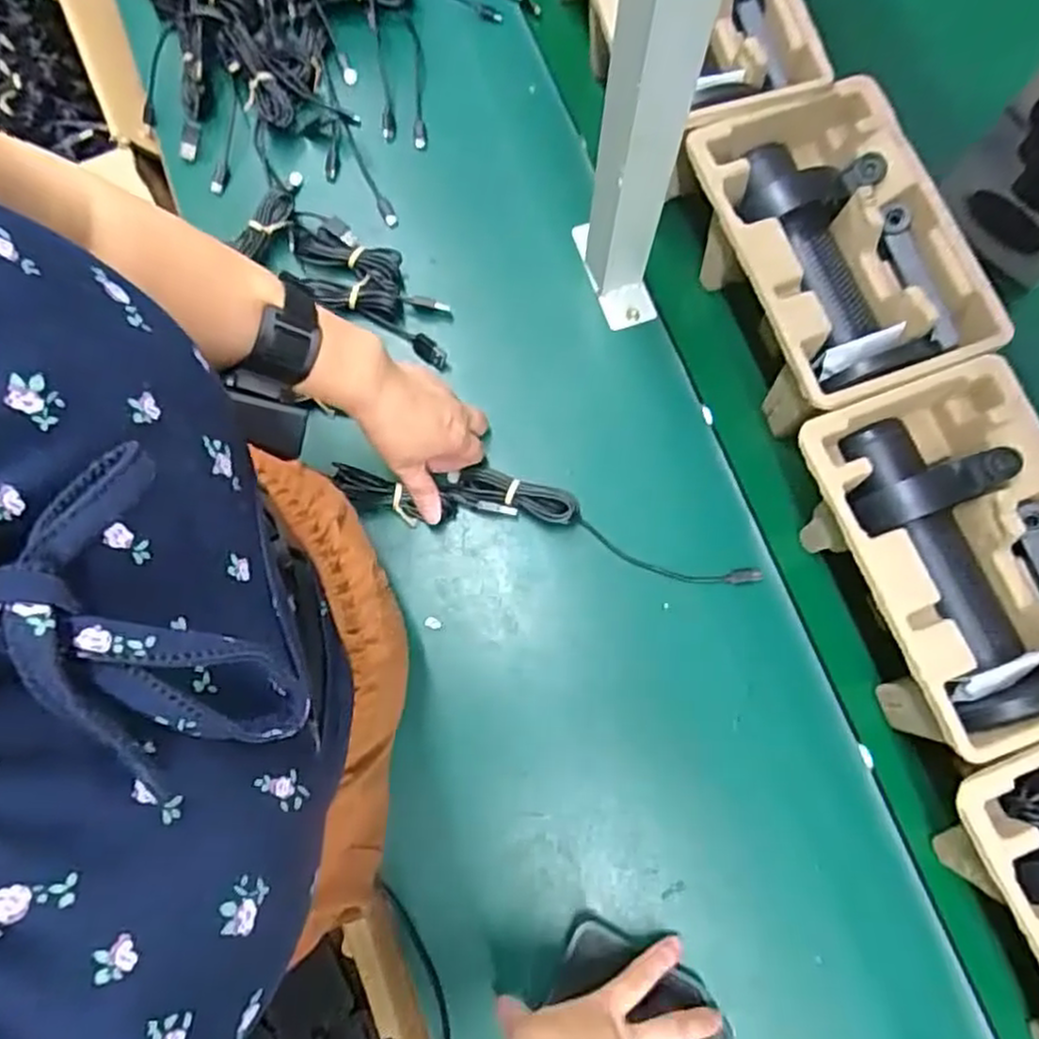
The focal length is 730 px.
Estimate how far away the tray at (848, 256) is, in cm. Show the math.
Edge pixels: (779, 98), (896, 387)
Real size ≈ 23.1 cm
Apparent size = √((896 - 779)² + (387 - 98)²) = 312 px
Depth = focal length × real size / apparent size = 730 × 23.1 / 312 = 54.0 cm
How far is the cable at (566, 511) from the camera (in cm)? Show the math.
Edge pixels: (334, 482), (763, 573)
Real size ≈ 33.2 cm
Apparent size = √((763 - 334)² + (573 - 482)²) = 439 px
Depth = focal length × real size / apparent size = 730 × 33.2 / 439 = 55.2 cm
